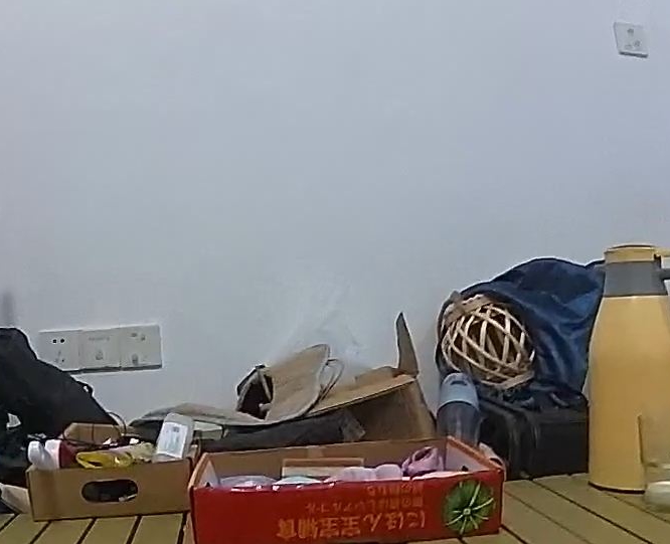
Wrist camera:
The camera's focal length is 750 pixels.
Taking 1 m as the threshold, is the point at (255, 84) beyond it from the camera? Yes
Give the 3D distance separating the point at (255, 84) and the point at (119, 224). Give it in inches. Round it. 16
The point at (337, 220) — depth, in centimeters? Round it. 155
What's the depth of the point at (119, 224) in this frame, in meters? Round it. 1.49
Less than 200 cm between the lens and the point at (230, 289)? Yes
